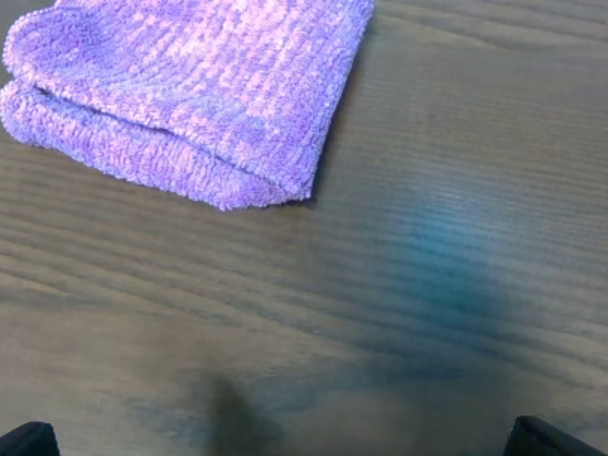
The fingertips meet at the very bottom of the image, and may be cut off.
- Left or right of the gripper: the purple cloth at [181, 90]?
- Left
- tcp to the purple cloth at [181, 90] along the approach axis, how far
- ~15.5 cm
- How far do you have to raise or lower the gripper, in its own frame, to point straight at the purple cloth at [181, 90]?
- Up 4.9 cm
